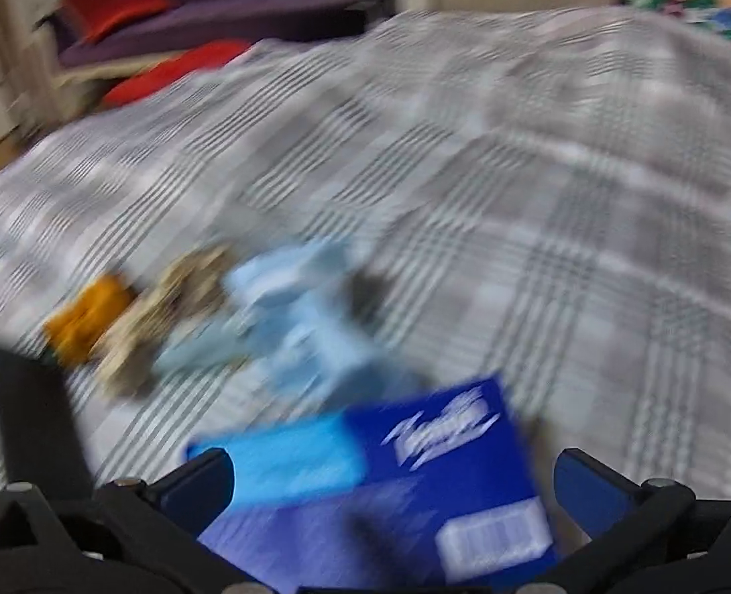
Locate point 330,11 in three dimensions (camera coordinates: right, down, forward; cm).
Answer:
(-10.6, -77.9, 120.7)

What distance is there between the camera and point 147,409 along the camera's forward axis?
0.31 meters

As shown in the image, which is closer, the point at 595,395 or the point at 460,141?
the point at 595,395

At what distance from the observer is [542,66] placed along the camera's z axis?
0.53 m

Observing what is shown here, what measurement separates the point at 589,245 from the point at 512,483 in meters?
0.24

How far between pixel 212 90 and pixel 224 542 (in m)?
0.64

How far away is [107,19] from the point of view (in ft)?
5.21

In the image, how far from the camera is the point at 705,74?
17.71 inches

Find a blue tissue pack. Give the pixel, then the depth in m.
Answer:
(419, 479), 0.188 m

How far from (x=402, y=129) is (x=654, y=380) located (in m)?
0.39

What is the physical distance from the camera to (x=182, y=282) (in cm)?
34.2

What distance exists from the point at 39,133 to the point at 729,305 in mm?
2651

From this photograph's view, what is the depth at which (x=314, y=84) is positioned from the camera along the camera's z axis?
1.856 ft

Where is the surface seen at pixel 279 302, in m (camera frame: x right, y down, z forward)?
(-0.050, 0.003, 0.291)

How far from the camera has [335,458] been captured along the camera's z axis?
0.653 ft

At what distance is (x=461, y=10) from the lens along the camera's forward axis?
78.1cm

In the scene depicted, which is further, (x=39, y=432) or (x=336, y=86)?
(x=336, y=86)
